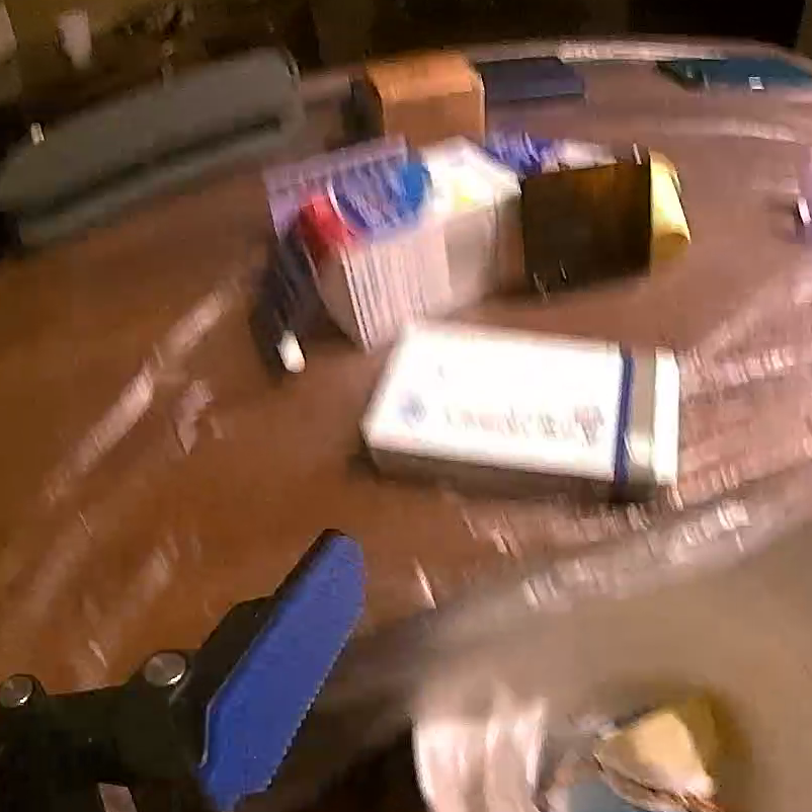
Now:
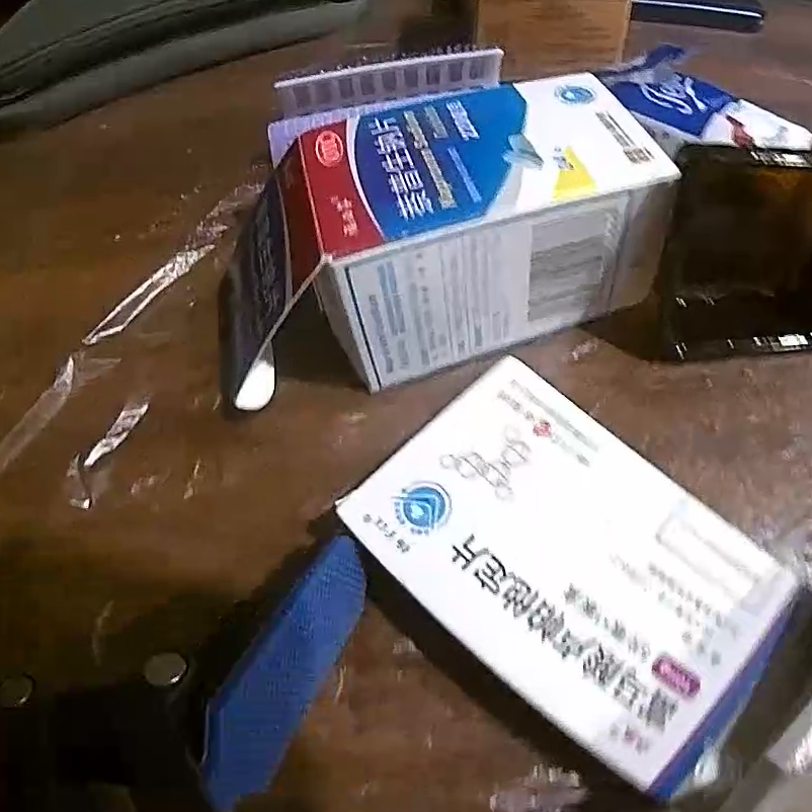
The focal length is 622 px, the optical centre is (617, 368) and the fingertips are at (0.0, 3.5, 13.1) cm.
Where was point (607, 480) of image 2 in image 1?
[522, 350]
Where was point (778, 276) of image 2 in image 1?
[598, 238]
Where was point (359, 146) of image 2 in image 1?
[338, 200]
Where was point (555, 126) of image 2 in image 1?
[448, 180]
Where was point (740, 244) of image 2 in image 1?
[565, 224]
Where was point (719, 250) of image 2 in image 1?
[554, 230]
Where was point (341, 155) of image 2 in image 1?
[328, 211]
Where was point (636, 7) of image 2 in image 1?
[487, 103]
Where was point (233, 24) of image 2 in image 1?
[194, 154]
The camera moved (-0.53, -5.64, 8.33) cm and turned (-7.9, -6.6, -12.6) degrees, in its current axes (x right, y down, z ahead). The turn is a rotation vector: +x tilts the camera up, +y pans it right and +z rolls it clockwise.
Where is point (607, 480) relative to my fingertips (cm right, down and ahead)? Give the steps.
Same point in image 1: (522, 350)
Lens distortion: small
Corrected for the turn = (522, 350) rotated by (7.9, 6.6, 12.6) degrees = (609, 252)
Parallax in y = 252 − 480 = -228 px
Pixels from centre = 252 − 368 = -116 px
Depth = (focal length × move down − pixels from centre × move ahead) / parallax = (622 × (-5.64) − (-116) × 8.33) / (-228) = (-3508.08 − (-966.28)) / (-228) = -2541.8 / (-228) = 11.1 cm
Right of the camera = (x − centre x) × depth / focal length = (607 − 617) × 11.1 / 622 = -0.2 cm
Down from the camera = (y − centre y) × depth / focal length = (480 − 368) × 11.1 / 622 = 2.0 cm
From the fingertips = (right, down, depth) − fingertips = (-0.2, 2.0, 11.1) − (0.0, 3.5, 13.1) = (-0.2, -1.5, -2.0) cm
Between the fingers? no
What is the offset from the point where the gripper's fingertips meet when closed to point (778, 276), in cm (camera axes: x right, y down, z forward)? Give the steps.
Same point in image 1: (598, 238)
Lens distortion: small
Corrected for the turn = (598, 238) rotated by (7.9, 6.6, 12.6) degrees = (710, 152)
Parallax in y = 152 − 276 = -124 px
Pixels from centre = 152 − 368 = -216 px
Depth = (focal length × move down − pixels from centre × move ahead) / parallax = (622 × (-5.64) − (-216) × 8.33) / (-124) = (-3508.08 − (-1799.28)) / (-124) = -1708.8 / (-124) = 13.8 cm
Right of the camera = (x − centre x) × depth / focal length = (778 − 617) × 13.8 / 622 = 3.6 cm
Down from the camera = (y − centre y) × depth / focal length = (276 − 368) × 13.8 / 622 = -2.0 cm
From the fingertips = (right, down, depth) − fingertips = (3.6, -2.0, 13.8) − (0.0, 3.5, 13.1) = (3.6, -5.5, 0.7) cm
Between the fingers? no
